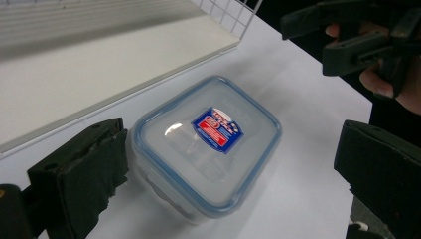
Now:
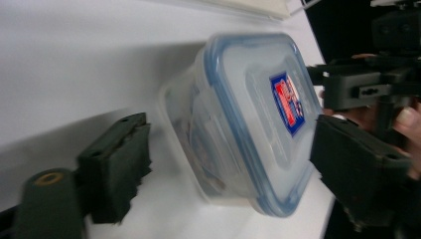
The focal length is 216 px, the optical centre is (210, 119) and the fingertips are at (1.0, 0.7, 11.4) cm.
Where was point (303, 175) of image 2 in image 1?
[248, 177]
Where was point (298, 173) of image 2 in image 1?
[240, 178]
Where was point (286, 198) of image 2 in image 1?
[228, 201]
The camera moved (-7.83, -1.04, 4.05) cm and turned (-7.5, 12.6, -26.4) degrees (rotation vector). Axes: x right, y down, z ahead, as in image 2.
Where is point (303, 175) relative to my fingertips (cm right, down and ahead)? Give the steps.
Match in image 1: (248, 177)
Lens distortion: small
Corrected for the turn = (248, 177) rotated by (7.5, -12.6, 26.4) degrees = (179, 148)
Parallax in x = 179 − 303 = -124 px
Pixels from centre = 179 − 210 = -31 px
Depth = (focal length × move right − pixels from centre × move ahead) / parallax = (216 × (-7.83) − (-31) × 4.05) / (-124) = (-1691.28 − (-125.55)) / (-124) = -1565.73 / (-124) = 12.6 cm
Right of the camera = (x − centre x) × depth / focal length = (303 − 210) × 12.6 / 216 = 5.4 cm
Down from the camera = (y − centre y) × depth / focal length = (175 − 119) × 12.6 / 216 = 3.3 cm
From the fingertips = (right, down, depth) − fingertips = (5.4, 3.3, 12.6) − (1.0, 0.7, 11.4) = (4.4, 2.6, 1.2) cm
Between the fingers? no
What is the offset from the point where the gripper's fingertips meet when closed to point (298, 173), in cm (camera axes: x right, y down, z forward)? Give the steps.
Match in image 1: (240, 178)
Lens distortion: small
Corrected for the turn = (240, 178) rotated by (7.5, -12.6, 26.4) degrees = (171, 146)
Parallax in x = 171 − 298 = -127 px
Pixels from centre = 171 − 210 = -39 px
Depth = (focal length × move right − pixels from centre × move ahead) / parallax = (216 × (-7.83) − (-39) × 4.05) / (-127) = (-1691.28 − (-157.95)) / (-127) = -1533.33 / (-127) = 12.1 cm
Right of the camera = (x − centre x) × depth / focal length = (298 − 210) × 12.1 / 216 = 4.9 cm
Down from the camera = (y − centre y) × depth / focal length = (173 − 119) × 12.1 / 216 = 3.0 cm
From the fingertips = (right, down, depth) − fingertips = (4.9, 3.0, 12.1) − (1.0, 0.7, 11.4) = (3.9, 2.3, 0.7) cm
Between the fingers? no
